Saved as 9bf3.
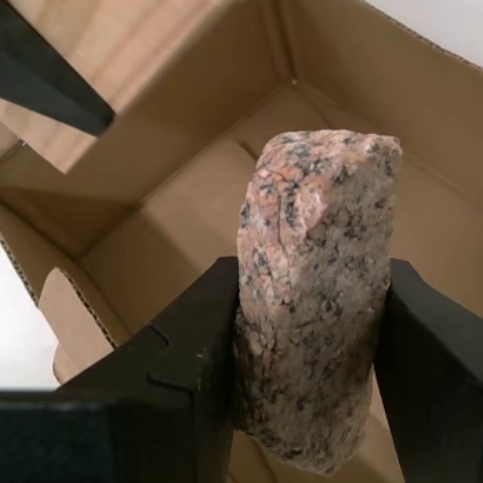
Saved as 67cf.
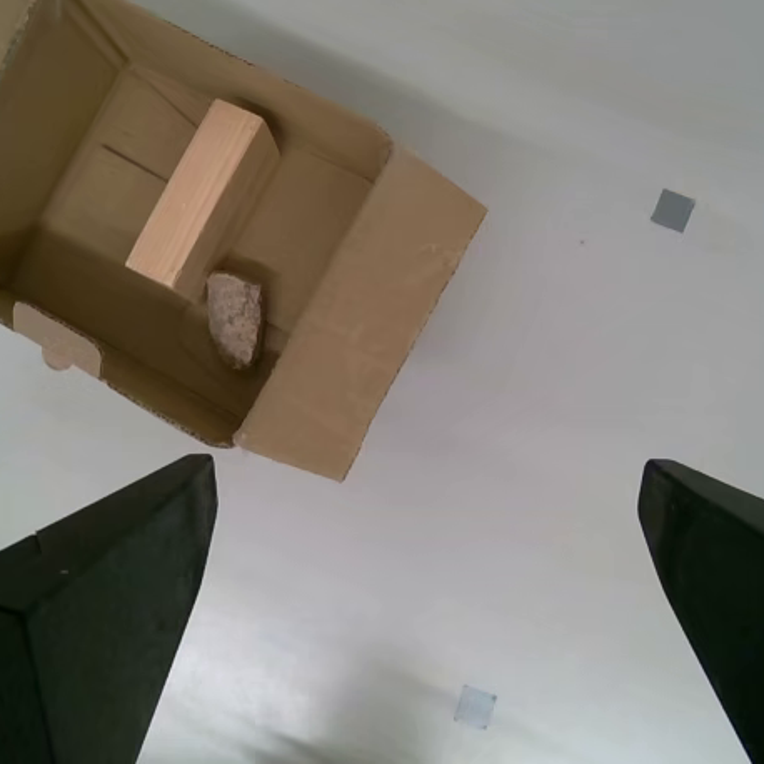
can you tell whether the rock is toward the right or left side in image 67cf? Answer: left
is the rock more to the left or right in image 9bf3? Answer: right
